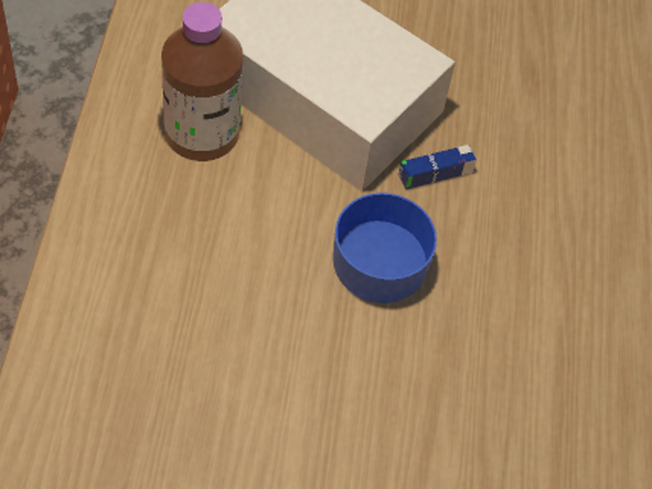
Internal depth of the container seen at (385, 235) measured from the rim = 3.7 centimetres
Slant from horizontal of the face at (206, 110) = 90 deg
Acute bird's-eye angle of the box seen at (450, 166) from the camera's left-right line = 20 deg
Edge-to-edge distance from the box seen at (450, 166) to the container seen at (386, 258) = 3.4 centimetres
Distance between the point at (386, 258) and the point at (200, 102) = 19.1 centimetres
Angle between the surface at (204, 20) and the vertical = 90 deg
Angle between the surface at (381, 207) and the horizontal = 88 deg
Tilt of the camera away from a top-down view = 32 deg
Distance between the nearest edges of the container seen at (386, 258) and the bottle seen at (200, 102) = 11.9 centimetres
